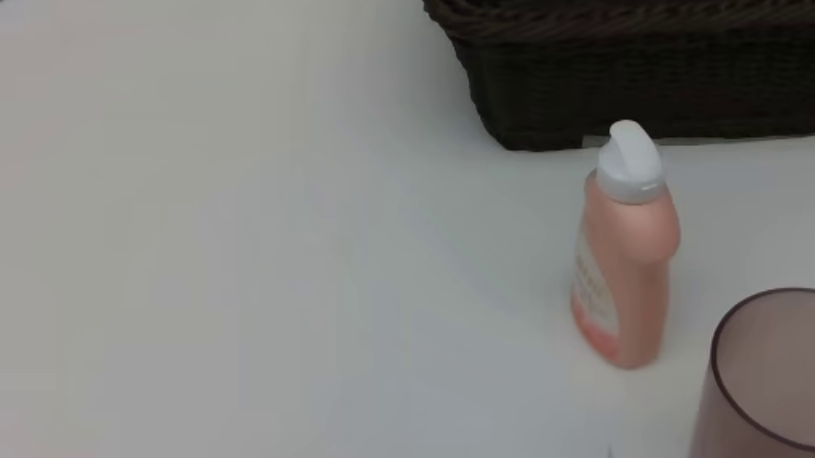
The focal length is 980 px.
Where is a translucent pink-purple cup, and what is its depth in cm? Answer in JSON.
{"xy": [801, 418], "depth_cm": 40.5}
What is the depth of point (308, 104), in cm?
58.5
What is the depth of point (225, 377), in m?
0.458
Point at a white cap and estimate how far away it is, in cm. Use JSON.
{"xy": [631, 169], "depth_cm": 39.0}
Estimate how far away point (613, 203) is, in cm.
40.2
